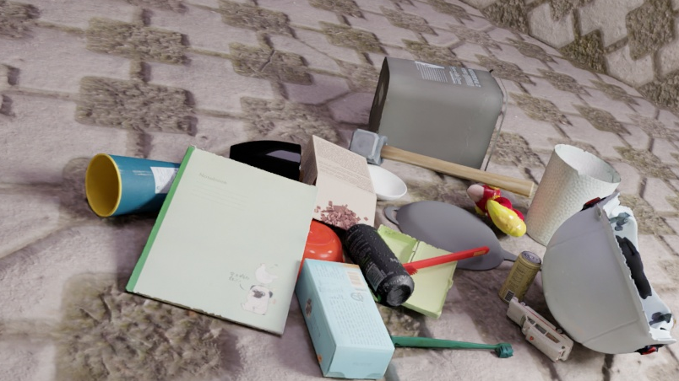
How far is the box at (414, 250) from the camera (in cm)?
112.1
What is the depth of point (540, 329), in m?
1.10
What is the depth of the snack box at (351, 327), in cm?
94.1
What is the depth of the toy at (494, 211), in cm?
138.0
